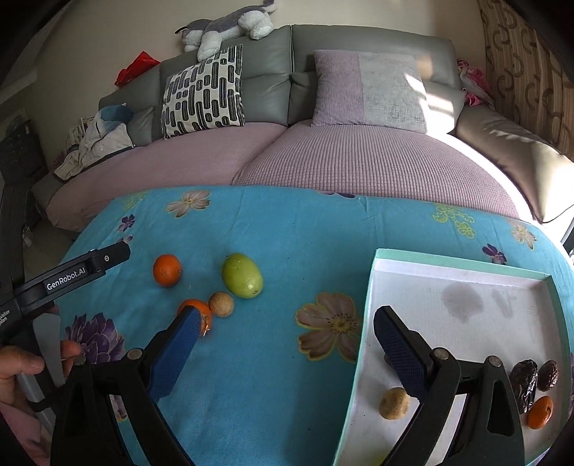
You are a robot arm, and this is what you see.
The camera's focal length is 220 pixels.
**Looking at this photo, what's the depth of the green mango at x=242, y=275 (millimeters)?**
206 mm

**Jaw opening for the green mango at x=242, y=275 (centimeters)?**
3.7 cm

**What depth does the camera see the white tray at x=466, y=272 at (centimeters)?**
18.1 cm

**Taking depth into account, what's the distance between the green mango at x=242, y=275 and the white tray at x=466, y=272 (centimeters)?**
24.3 cm

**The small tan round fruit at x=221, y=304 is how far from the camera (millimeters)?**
198 mm

